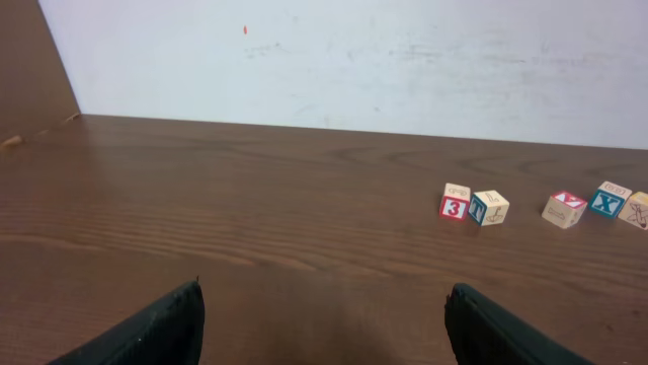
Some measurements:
How far must the jaws travel forward to reach the level of the ball-marked block at (453, 211), in centimetres? Tell me briefly. Looks like 27.6 cm.
Give the lateral move that would center the gripper on the ball-marked block at (453, 211). (in centimetres) Answer in a sentence. I'd say 15.6 cm to the right.
Please say if the bug-marked block at (565, 206) is on the left or right of the tool. Answer in a sentence. I'm going with right.
How far must you still advance to be level with the bug-marked block at (565, 206), in centimetres? Tell me briefly. 26.2 cm ahead.
